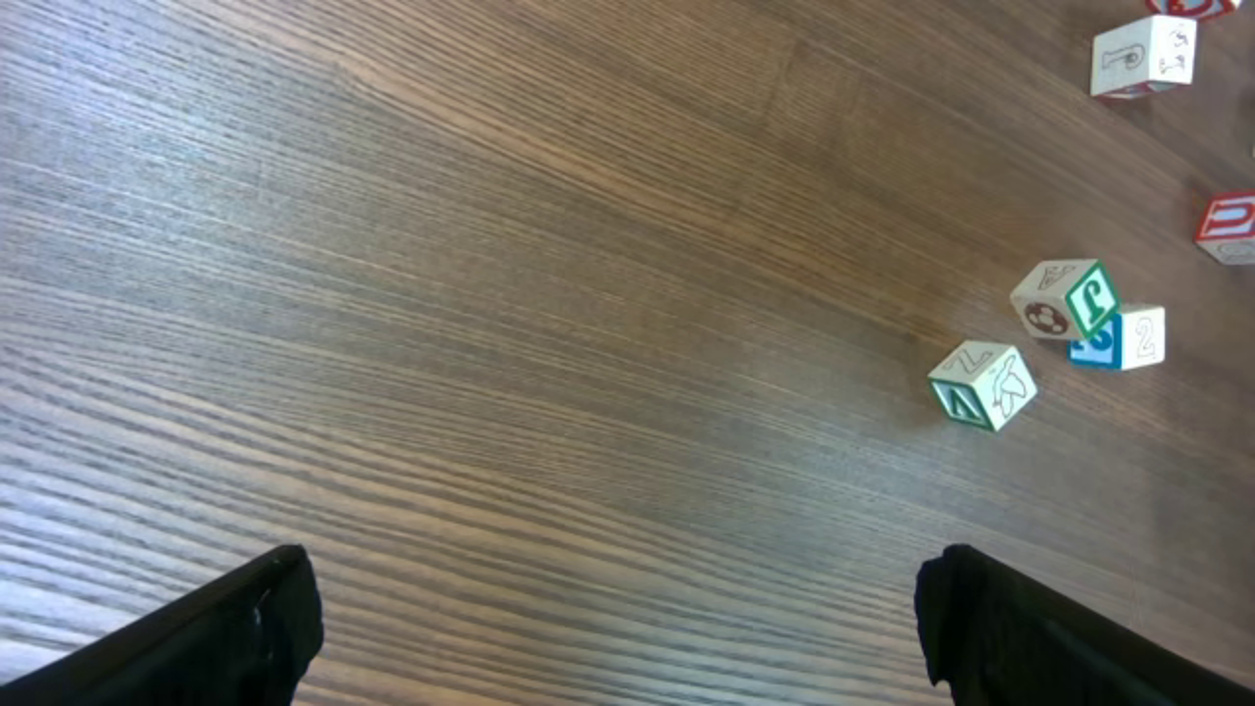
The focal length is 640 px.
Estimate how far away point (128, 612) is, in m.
0.223
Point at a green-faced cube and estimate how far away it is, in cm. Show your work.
Position in the image: (1065, 301)
Endpoints: (1065, 261), (1065, 338)
Span in pixels = 338 − 261 = 77 px
Actual span ≈ 3.8 cm
Distance = focal length × actual span / span in pixels = 640 × 3.8 / 77 = 31.6 cm
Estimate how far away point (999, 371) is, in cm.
29.1
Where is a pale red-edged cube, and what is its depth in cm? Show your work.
Position in the image: (1226, 228)
Endpoints: (1224, 195), (1224, 263)
Span in pixels = 263 − 195 = 68 px
Actual span ≈ 4.0 cm
Distance = focal length × actual span / span in pixels = 640 × 4.0 / 68 = 37.6 cm
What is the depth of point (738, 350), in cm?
28.5
